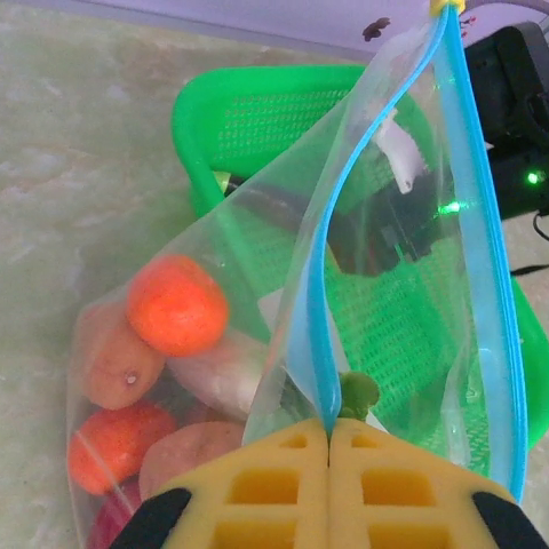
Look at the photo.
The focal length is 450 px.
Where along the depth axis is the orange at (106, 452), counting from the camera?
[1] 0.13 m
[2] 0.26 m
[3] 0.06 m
2

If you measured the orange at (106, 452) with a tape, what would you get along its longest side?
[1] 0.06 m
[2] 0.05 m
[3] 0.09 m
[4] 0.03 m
1

